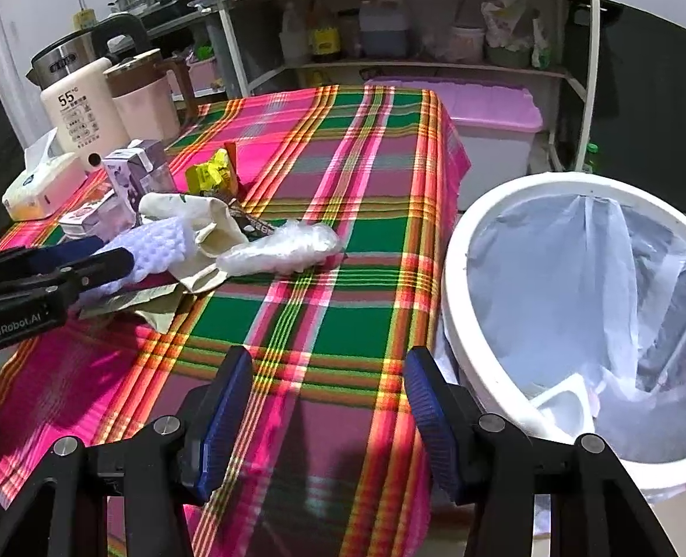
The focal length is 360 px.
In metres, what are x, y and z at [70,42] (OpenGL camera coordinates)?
(-0.376, 0.328, -0.307)

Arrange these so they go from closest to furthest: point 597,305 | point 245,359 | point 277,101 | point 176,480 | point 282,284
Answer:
point 176,480
point 245,359
point 282,284
point 597,305
point 277,101

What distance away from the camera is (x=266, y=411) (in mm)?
157

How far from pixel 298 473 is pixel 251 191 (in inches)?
9.12

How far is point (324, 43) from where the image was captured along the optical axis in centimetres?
103.8

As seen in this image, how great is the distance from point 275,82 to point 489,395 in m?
1.278

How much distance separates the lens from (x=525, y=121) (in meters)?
0.742

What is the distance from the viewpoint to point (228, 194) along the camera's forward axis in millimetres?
264

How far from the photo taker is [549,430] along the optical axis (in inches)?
4.74

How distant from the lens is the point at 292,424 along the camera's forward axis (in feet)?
0.495

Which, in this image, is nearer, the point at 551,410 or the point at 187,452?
the point at 187,452

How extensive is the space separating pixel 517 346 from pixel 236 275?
0.760ft

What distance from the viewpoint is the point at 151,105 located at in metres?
0.384

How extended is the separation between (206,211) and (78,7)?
60.57 inches

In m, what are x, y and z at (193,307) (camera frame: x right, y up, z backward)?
(-0.093, -0.018, -0.210)

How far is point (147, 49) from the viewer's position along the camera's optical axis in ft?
1.303

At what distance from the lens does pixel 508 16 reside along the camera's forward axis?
29.52 inches

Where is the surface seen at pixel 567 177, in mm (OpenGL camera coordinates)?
(183, 80, -242)

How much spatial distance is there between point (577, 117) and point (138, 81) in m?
1.131

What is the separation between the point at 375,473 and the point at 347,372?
0.051m

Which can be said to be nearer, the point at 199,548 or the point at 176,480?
the point at 176,480

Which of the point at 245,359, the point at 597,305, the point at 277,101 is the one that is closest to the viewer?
the point at 245,359

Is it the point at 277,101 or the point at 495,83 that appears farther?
the point at 495,83
